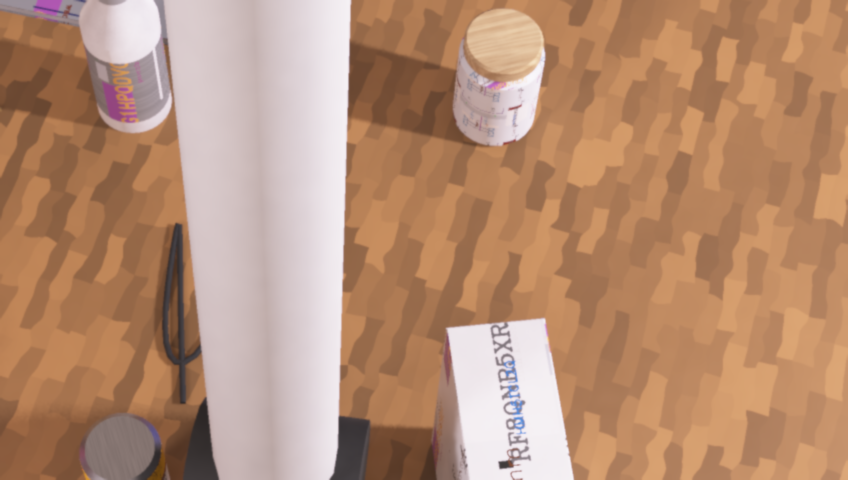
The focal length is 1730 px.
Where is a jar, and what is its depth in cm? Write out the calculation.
Location: (498, 76)
Endpoints: (457, 71), (539, 82)
Span in pixels = √((539 − 457)² + (82 − 71)²) = 83 px
Physical span ≈ 6.4 cm
Depth = focal length × physical span / span in pixels = 1730 × 6.4 / 83 = 133.4 cm
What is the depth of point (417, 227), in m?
1.362
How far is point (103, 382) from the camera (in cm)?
128.8
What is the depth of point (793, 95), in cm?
143.7
